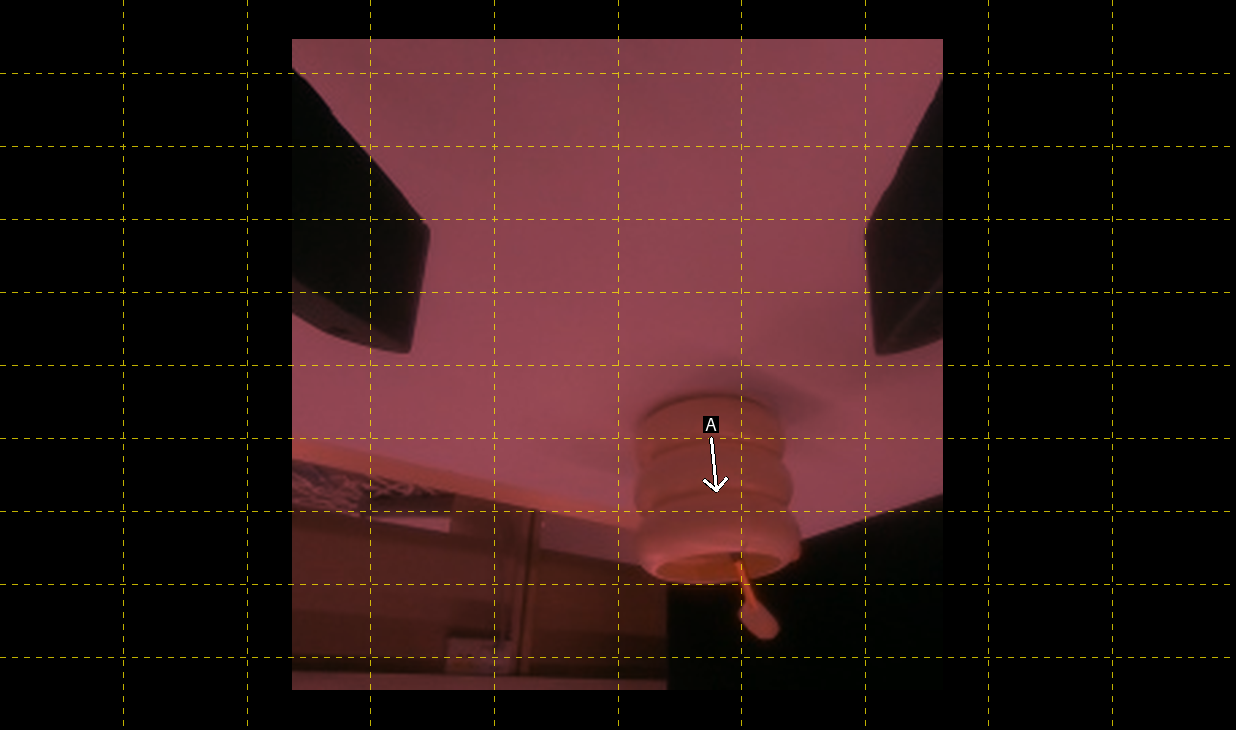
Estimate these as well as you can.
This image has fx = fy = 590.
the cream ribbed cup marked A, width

~97 millimeters.

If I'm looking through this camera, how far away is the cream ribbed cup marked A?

~341 millimeters.

